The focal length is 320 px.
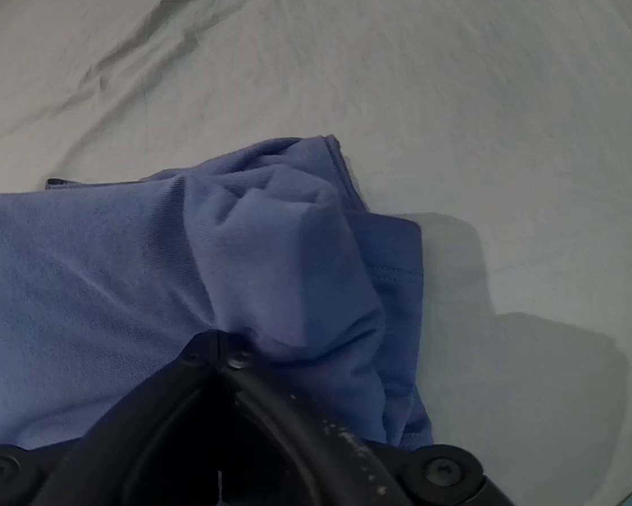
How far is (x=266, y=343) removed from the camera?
0.095m

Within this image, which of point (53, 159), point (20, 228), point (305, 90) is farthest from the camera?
point (53, 159)

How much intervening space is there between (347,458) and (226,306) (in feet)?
0.189

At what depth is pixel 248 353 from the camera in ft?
0.299

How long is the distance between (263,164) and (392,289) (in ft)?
0.219

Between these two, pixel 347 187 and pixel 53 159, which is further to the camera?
pixel 53 159

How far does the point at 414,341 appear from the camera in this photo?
4.24 inches

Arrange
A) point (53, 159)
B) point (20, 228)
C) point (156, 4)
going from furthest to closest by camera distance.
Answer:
point (156, 4) → point (53, 159) → point (20, 228)

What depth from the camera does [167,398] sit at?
0.069 metres

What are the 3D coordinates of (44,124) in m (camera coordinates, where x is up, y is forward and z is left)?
(0.101, 0.182, 0.220)

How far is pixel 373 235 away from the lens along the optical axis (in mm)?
113

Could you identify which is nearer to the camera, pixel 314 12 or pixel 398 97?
pixel 398 97

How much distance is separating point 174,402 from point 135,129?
0.159 meters

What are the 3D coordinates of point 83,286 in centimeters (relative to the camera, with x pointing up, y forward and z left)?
(-1.7, 10.4, 9.0)

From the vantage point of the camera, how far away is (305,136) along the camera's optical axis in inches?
5.41

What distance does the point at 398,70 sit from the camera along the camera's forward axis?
0.137m

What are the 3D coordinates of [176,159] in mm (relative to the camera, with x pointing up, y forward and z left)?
(47, 147, 70)

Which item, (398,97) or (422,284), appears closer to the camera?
(422,284)

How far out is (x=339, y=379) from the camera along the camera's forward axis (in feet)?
0.321

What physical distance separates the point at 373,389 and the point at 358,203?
0.067 metres

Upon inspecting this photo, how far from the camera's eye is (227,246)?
0.094 m

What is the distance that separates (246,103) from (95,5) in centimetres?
28.7

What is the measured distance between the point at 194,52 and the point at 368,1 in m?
0.114
